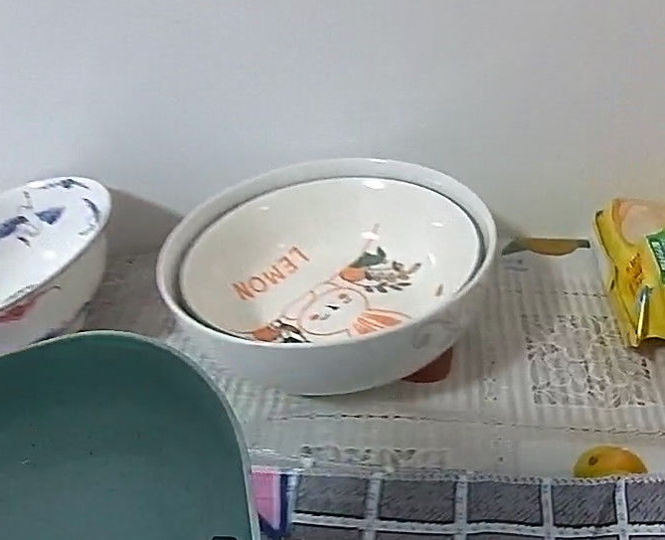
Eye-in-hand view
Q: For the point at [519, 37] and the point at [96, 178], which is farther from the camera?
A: It would be the point at [96, 178].
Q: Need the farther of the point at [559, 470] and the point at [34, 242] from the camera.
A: The point at [34, 242].
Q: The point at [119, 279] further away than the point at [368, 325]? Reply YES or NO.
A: YES.
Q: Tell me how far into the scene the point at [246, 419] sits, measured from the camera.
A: About 33.4 centimetres.
